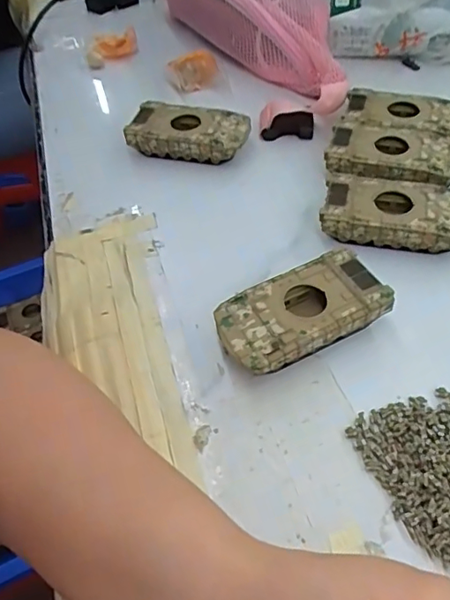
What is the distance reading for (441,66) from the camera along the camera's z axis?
1.671 ft

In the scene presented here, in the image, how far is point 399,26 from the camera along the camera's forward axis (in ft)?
1.631

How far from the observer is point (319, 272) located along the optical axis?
32.2cm

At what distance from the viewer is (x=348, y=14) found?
498 mm

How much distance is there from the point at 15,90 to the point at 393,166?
0.681 meters

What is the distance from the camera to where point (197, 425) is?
29.1cm

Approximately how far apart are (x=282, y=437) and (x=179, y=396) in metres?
0.062

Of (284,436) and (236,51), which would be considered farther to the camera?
(236,51)

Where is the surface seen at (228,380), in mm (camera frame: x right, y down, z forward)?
(2, 46, 309)

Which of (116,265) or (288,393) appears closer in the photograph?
(288,393)

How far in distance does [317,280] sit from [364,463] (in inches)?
4.21

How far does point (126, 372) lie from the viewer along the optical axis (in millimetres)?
307

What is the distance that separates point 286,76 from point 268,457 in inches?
14.38

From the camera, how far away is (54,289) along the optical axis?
1.204 ft

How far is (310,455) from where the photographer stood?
10.80 inches

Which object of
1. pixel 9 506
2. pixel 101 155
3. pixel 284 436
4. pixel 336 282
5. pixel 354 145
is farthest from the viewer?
pixel 101 155

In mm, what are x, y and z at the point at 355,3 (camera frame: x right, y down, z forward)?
(123, -281, 501)

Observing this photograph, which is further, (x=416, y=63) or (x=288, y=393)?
(x=416, y=63)

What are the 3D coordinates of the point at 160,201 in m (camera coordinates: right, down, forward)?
(-0.050, -0.076, 0.413)

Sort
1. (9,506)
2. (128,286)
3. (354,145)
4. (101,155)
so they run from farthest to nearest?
1. (101,155)
2. (354,145)
3. (128,286)
4. (9,506)

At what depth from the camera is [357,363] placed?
312 mm

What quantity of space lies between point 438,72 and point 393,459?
40.4cm

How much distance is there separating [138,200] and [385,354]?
0.708 feet
